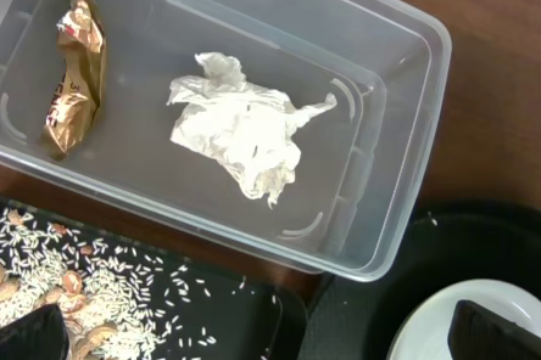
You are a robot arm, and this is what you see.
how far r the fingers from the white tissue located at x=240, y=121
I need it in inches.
~8.6 inches

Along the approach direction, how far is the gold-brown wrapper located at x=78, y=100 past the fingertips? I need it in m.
~0.216 metres

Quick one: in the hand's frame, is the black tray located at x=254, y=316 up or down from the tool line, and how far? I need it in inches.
down 6.7 inches

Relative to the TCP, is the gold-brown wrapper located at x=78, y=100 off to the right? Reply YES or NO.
NO

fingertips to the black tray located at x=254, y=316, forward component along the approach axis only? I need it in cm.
~17.5 centimetres

